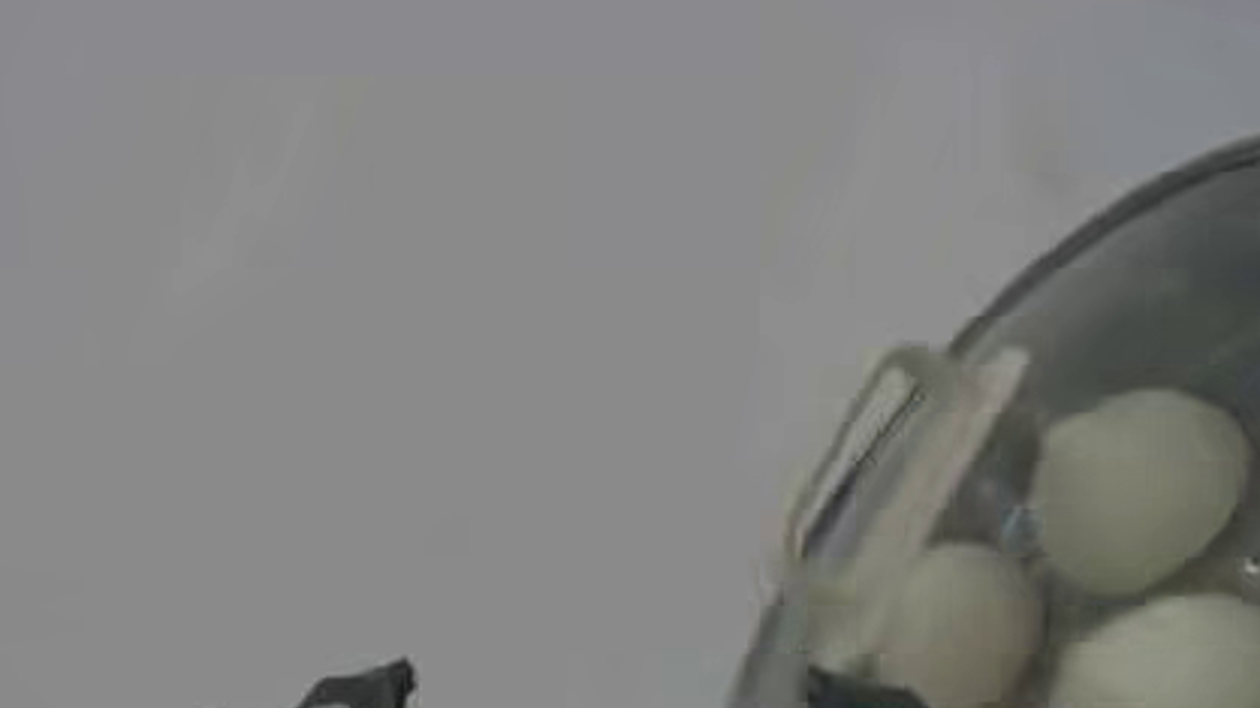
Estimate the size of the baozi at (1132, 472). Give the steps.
True span ≈ 6.8 cm
Edges: (1098, 405), (1181, 569)
Span in pixels = √((1181 - 1098)² + (569 - 405)²) = 184 px
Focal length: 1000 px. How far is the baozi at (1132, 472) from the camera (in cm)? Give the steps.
Depth = focal length × true span / span in pixels = 1000 × 6.8 / 184 = 37.0 cm
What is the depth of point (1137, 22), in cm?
72.1
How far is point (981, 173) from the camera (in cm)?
69.4
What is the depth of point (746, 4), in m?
0.680
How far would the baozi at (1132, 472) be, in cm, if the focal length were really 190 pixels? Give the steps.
Depth = focal length × true span / span in pixels = 190 × 6.8 / 184 = 7.0 cm
